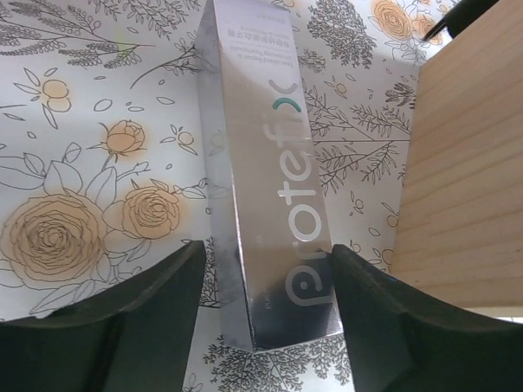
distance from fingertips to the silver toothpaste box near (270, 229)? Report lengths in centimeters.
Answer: Approximately 1.3cm
